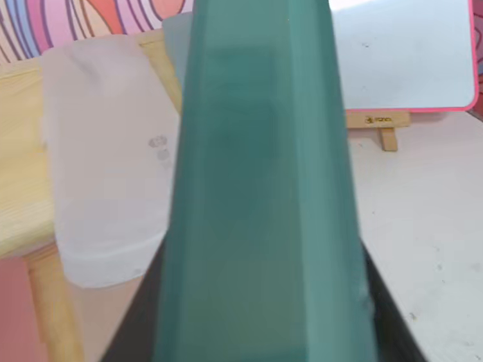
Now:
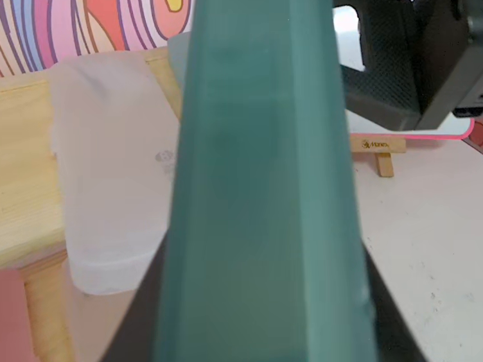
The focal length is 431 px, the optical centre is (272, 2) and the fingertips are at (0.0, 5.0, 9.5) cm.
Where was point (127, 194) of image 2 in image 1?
[121, 184]
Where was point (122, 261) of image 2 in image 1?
[117, 252]
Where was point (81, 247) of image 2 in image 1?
[72, 241]
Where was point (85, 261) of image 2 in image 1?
[77, 255]
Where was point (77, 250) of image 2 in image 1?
[68, 244]
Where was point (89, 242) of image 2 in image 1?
[81, 235]
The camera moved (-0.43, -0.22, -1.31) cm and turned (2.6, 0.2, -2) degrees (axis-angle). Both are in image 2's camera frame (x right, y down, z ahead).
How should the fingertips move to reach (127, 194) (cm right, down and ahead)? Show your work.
In image 1: (121, 184)
Lens distortion: small
Corrected for the turn = (121, 184) rotated by (-2.6, -0.2, 2) degrees = (109, 202)
Shift in x = 109 − 127 = -18 px
Pixels from centre = 109 − 272 = -163 px
Depth = (focal length × move right − pixels from centre × move ahead) / shift = (431 × (-0.43) − (-163) × (-1.31)) / (-18) = (-185.33 − 213.53) / (-18) = -398.86 / (-18) = 22.2 cm
Right of the camera ≈ -7.4 cm
Down from the camera ≈ 9.3 cm
From the fingertips = (right, down, depth) − fingertips = (-7.4, 9.3, 22.2) − (0.0, 5.0, 9.5) = (-7.4, 4.3, 12.7) cm
Between the fingers? no
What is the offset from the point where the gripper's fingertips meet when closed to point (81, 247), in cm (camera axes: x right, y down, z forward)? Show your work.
In image 1: (72, 241)
Lens distortion: small
Corrected for the turn = (72, 241) rotated by (-2.6, -0.2, 2) degrees = (56, 260)
Shift in x = 56 − 81 = -25 px
Pixels from centre = 56 − 272 = -216 px
Depth = (focal length × move right − pixels from centre × move ahead) / shift = (431 × (-0.43) − (-216) × (-1.31)) / (-25) = (-185.33 − 282.96) / (-25) = -468.29 / (-25) = 18.7 cm
Right of the camera ≈ -8.3 cm
Down from the camera ≈ 10.0 cm
From the fingertips = (right, down, depth) − fingertips = (-8.3, 10.0, 18.7) − (0.0, 5.0, 9.5) = (-8.3, 5.0, 9.2) cm
Between the fingers? no
